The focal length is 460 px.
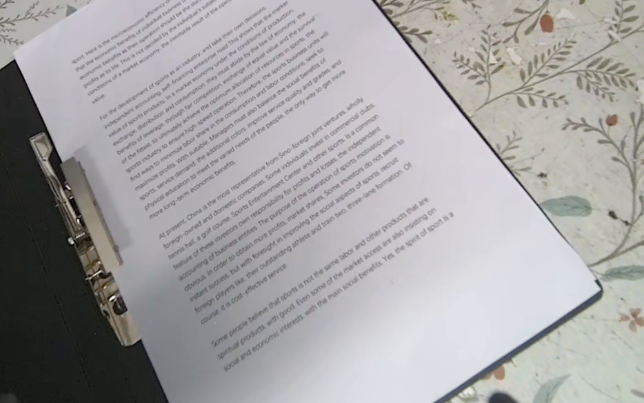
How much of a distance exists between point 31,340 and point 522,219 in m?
0.281

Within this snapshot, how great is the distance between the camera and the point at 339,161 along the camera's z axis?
269 millimetres

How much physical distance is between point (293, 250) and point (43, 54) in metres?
0.210

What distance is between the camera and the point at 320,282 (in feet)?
0.848

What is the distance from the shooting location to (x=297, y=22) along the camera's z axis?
0.284m

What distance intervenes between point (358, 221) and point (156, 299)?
121 millimetres

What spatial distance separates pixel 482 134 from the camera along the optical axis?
0.894 feet

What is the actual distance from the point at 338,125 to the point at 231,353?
0.132 metres

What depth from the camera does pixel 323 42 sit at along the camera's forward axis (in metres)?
0.281

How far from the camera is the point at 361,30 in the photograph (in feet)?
0.923

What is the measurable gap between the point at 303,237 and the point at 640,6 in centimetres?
22.2

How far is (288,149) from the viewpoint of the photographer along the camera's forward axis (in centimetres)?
27.1

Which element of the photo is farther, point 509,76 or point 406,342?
point 509,76

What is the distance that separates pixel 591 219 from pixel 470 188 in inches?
2.31

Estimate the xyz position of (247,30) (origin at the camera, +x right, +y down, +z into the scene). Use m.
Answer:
(-0.049, -0.102, 0.285)

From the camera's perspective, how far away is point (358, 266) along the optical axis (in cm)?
25.9

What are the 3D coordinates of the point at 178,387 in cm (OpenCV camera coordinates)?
(-7.9, 9.3, 25.0)

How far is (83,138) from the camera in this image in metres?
0.274

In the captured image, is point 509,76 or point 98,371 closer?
point 98,371

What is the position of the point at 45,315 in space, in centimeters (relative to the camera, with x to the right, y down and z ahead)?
(-16.5, 6.4, 26.1)
